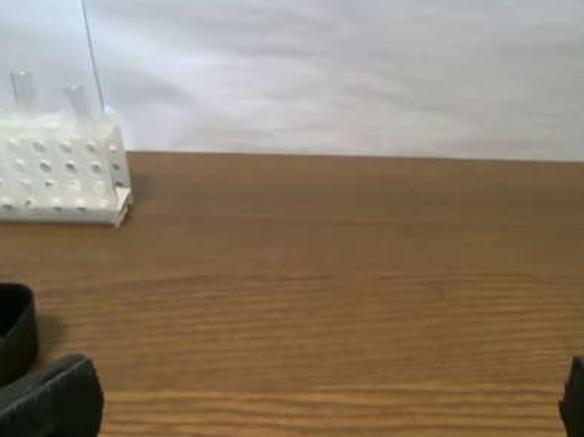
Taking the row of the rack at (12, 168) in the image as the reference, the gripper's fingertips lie below it.
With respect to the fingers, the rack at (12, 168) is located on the left.
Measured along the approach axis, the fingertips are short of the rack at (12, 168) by 29.6 centimeters.
